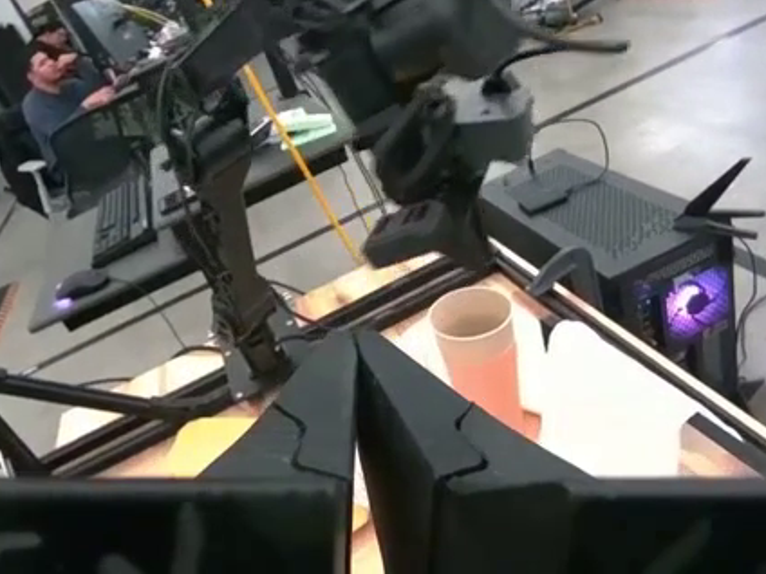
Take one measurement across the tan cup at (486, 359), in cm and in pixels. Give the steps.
Physical size ≈ 6.7 cm
Endpoints: (445, 363), (516, 357)
Size in the image = √((516 - 445)² + (363 - 357)²) = 71 px
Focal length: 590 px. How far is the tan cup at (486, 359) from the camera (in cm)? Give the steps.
Depth = focal length · physical size / size in the image = 590 · 6.7 / 71 = 55.7 cm
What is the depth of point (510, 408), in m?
0.590
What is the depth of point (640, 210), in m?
1.152
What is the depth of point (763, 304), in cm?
171.6
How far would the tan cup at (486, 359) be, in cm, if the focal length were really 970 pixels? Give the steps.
Depth = focal length · physical size / size in the image = 970 · 6.7 / 71 = 91.5 cm
